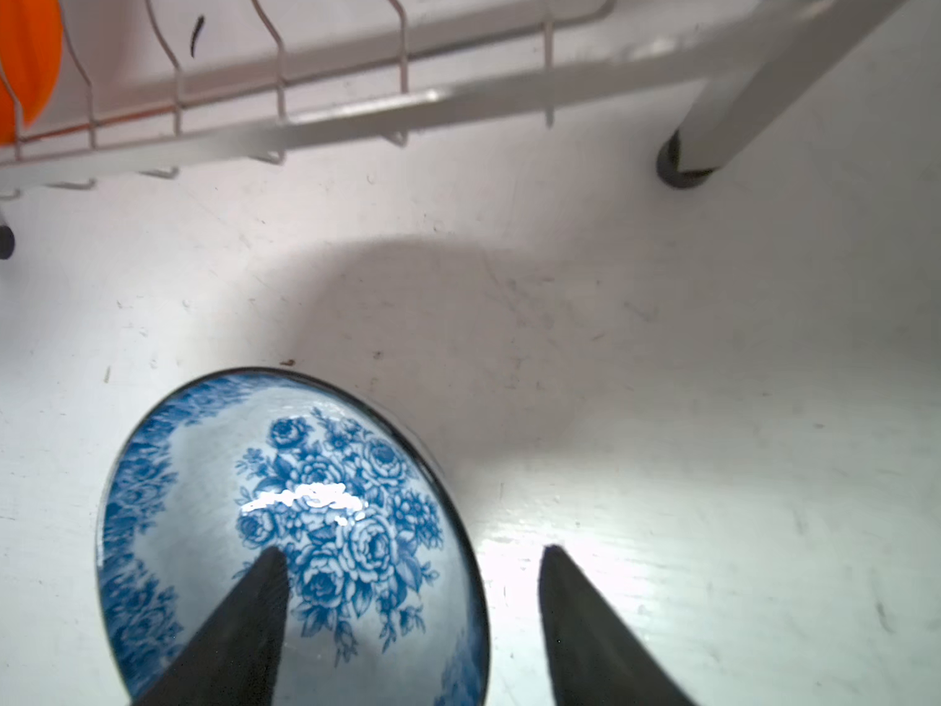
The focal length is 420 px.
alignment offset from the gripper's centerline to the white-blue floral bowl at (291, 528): Left by 4.5 cm, down by 4.8 cm.
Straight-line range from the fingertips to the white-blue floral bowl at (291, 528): 8.2 cm.
